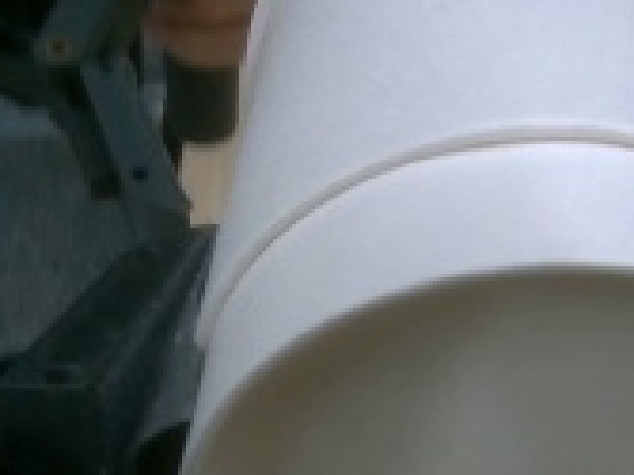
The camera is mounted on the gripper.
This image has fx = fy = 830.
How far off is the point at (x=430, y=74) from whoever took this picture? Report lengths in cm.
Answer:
About 7.2 centimeters
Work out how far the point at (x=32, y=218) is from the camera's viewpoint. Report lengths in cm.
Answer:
About 114.4 centimeters
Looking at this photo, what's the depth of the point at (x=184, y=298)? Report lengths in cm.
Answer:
About 8.6 centimeters
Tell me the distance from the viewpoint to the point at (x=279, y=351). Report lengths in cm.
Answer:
About 6.1 centimeters
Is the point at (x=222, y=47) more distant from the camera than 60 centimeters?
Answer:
No
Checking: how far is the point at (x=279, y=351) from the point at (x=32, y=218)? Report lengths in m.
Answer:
About 1.144 meters
